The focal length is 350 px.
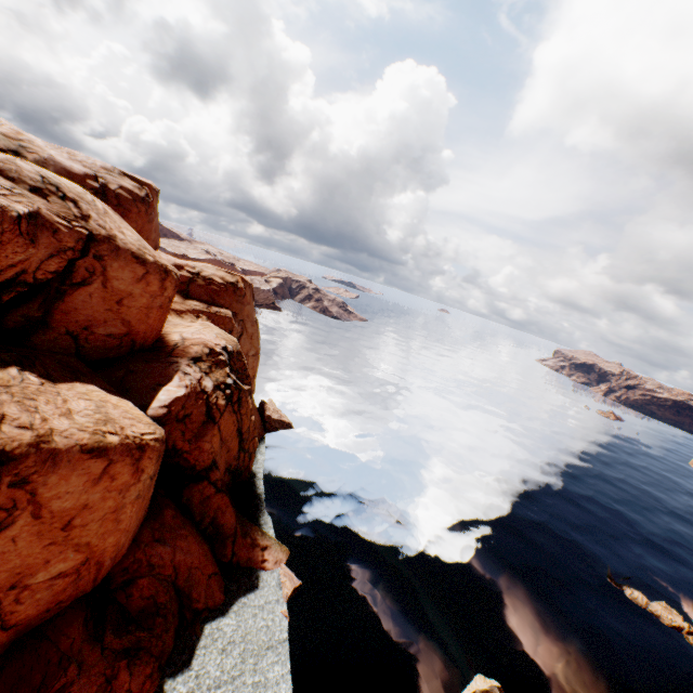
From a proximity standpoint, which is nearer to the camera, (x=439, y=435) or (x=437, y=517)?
(x=437, y=517)

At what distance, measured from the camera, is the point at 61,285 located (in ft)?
78.1

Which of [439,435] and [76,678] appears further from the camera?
[439,435]

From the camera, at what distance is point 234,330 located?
4853 centimetres

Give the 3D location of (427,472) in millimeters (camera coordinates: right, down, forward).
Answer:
(12397, 19386, 53250)

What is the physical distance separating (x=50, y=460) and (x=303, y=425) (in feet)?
133

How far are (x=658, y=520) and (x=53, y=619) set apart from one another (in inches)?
3321

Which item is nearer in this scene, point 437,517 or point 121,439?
point 121,439

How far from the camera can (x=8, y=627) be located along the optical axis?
16672 mm

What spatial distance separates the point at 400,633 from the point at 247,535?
14.9 m

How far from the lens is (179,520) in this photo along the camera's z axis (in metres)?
25.2

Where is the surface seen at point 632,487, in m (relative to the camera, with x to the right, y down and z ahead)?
(59.20, 29.21, 71.62)

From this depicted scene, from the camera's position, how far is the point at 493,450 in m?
68.2

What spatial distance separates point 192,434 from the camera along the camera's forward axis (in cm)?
2755

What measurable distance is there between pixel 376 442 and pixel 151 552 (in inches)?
1555

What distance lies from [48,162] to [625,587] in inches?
2855

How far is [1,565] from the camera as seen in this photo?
15750 mm

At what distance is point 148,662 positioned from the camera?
19016mm

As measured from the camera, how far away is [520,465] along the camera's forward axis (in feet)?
216

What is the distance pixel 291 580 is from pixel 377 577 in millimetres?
8467

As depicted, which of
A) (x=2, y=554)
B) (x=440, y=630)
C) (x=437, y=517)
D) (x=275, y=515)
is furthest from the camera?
(x=437, y=517)

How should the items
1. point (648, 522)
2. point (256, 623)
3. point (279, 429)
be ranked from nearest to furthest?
point (256, 623), point (279, 429), point (648, 522)

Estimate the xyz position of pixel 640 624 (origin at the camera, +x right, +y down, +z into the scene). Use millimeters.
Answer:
(31445, 29708, 37062)
